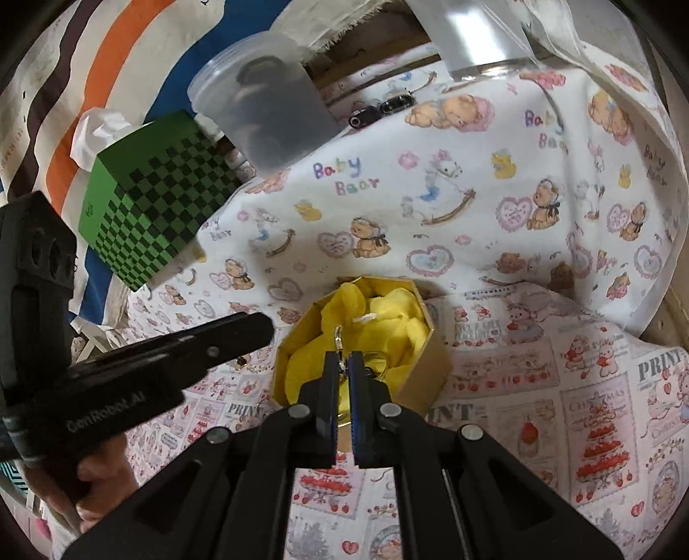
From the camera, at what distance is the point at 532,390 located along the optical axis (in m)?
0.117

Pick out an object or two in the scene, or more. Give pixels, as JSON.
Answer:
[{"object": "small clasp", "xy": [338, 335]}]

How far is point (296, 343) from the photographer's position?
0.701ft

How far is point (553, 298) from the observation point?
0.148 m

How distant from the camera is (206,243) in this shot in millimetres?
219

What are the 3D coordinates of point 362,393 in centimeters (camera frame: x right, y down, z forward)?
(0.7, 3.7, 8.9)

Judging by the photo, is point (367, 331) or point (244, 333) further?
point (367, 331)

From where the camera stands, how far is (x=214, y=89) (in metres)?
0.127

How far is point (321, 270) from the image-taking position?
21.6 cm

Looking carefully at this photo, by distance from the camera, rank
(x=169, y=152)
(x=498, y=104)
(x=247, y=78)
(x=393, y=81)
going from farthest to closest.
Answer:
(x=169, y=152), (x=393, y=81), (x=247, y=78), (x=498, y=104)

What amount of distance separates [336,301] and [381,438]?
0.144m

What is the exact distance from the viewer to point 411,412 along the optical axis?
3.07 inches

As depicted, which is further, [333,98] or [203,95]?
[333,98]

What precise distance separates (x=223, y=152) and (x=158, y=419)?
0.372 meters

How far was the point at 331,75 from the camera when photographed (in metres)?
0.209

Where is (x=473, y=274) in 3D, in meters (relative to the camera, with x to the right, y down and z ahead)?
(0.100, -0.013, 0.183)

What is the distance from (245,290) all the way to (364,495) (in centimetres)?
20.9

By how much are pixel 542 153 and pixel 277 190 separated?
172mm
